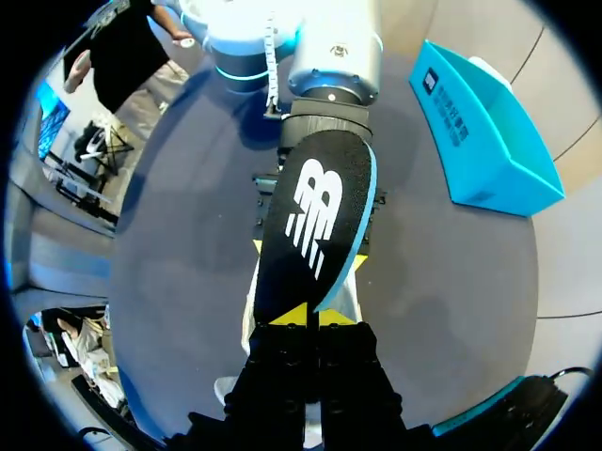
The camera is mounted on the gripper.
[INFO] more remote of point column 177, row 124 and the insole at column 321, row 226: point column 177, row 124
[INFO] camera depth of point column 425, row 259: 9.8 inches
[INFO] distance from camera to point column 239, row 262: 9.7 inches
